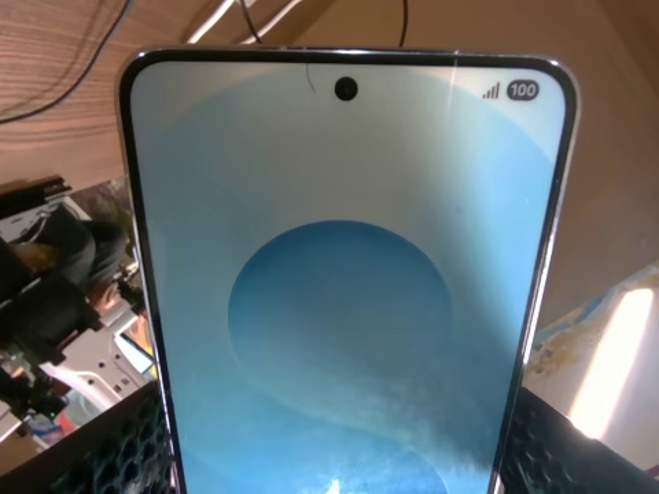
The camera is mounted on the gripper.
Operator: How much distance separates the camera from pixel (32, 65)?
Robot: around 33.3 centimeters
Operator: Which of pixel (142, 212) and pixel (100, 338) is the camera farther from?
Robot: pixel (100, 338)
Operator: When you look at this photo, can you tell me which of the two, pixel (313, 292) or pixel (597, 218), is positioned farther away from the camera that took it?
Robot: pixel (597, 218)
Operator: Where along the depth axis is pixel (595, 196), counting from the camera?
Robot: around 81.7 centimeters
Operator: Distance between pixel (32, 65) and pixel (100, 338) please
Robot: around 26.0 centimeters
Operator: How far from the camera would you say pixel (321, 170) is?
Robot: around 7.3 centimeters
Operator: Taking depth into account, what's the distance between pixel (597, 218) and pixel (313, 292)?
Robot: around 91.2 centimeters
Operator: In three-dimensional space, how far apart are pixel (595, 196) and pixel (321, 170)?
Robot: around 89.9 centimeters
